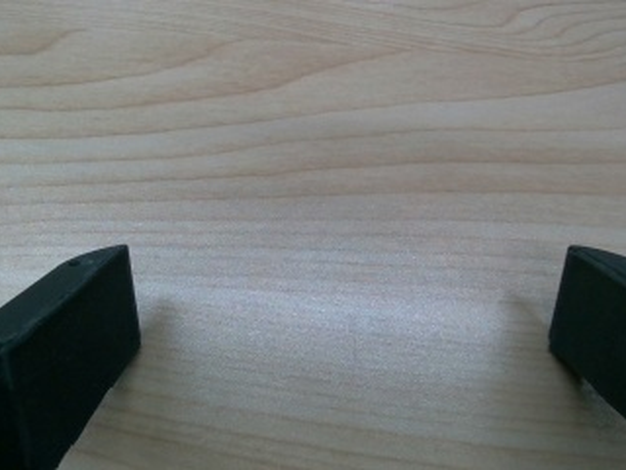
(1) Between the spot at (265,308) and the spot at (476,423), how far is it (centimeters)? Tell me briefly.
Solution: Between the spot at (476,423) and the spot at (265,308), the distance is 5.2 cm.
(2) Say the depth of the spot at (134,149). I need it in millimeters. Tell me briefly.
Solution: The spot at (134,149) has a depth from the camera of 120 mm.
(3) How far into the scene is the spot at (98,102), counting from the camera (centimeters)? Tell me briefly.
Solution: The spot at (98,102) is at a depth of 12.8 cm.
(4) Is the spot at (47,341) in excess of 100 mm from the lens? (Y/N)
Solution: N
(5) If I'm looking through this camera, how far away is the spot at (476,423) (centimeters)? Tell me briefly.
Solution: The spot at (476,423) is at a depth of 8.9 cm.
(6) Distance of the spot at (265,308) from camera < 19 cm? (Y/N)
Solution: Y
